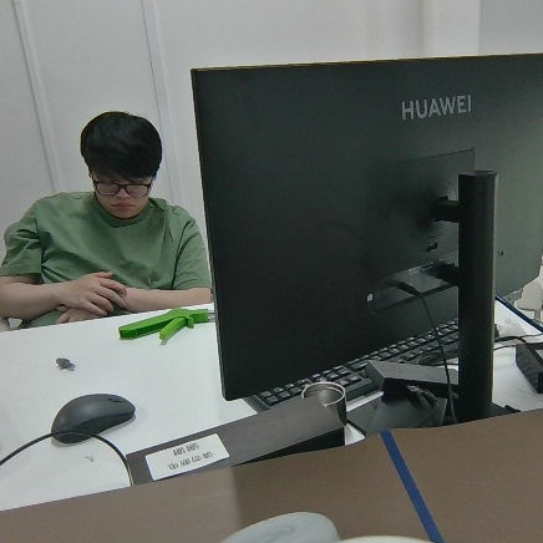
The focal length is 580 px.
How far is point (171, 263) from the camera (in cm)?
155.9
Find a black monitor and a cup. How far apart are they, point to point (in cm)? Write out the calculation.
Black monitor: pixel (329, 161), depth ≈ 54.9 cm
Cup: pixel (331, 392), depth ≈ 76.0 cm
Gap in the image plane ≈ 25.6 cm
Depth gap = 76.0 - 54.9 = 21.1 cm
Distance = √(gap in the image plane² + depth gap²) = √(25.6² + 21.1²) = 33.2 cm
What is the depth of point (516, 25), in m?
1.689
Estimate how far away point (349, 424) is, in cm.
75.6
